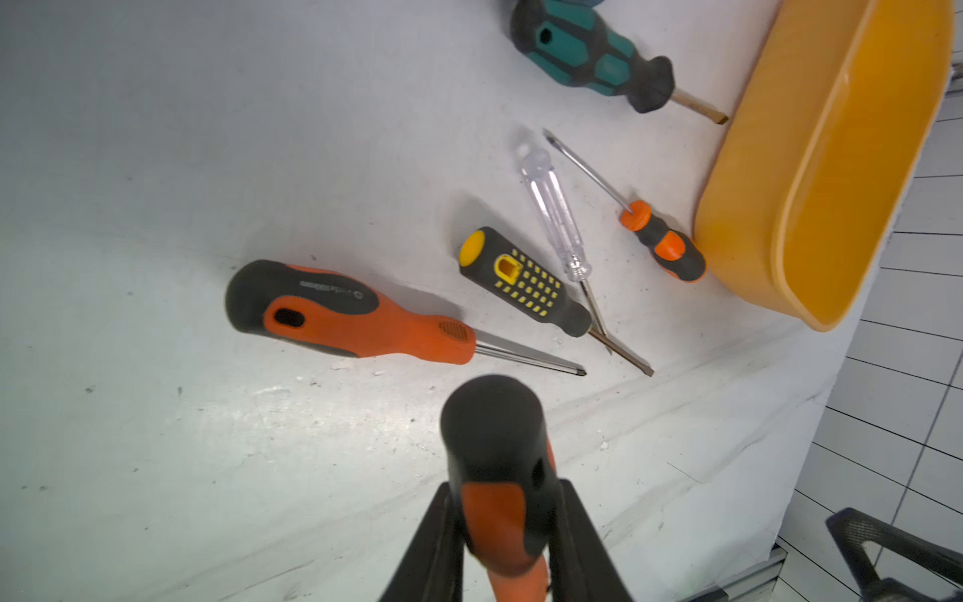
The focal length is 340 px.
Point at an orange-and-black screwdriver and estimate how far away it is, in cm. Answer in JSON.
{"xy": [306, 306], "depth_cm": 12.0}
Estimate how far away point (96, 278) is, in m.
0.11
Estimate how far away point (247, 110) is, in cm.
12.3
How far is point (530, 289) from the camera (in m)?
0.17
